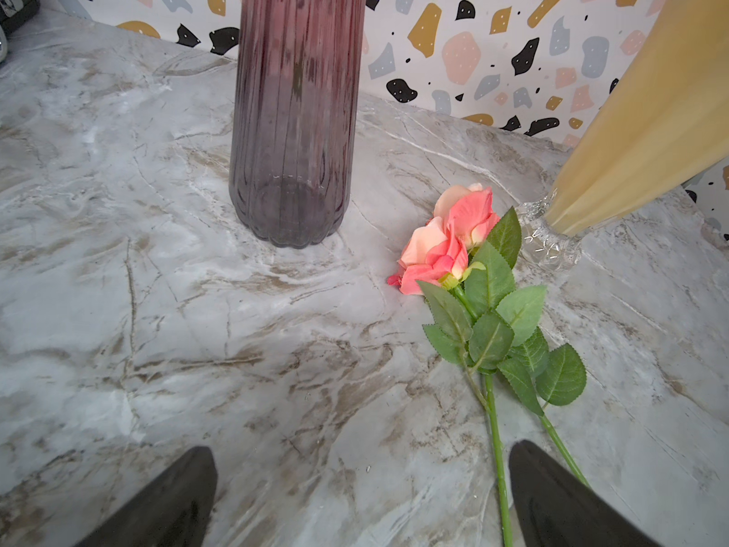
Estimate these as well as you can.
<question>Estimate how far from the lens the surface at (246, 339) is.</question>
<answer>about 21.9 centimetres</answer>
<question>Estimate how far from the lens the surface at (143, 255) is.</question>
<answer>about 23.3 centimetres</answer>
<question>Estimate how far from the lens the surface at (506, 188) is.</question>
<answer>about 40.2 centimetres</answer>
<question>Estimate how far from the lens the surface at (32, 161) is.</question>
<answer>about 25.1 centimetres</answer>
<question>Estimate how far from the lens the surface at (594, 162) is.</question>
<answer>about 26.9 centimetres</answer>
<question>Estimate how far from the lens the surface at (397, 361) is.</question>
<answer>about 23.9 centimetres</answer>
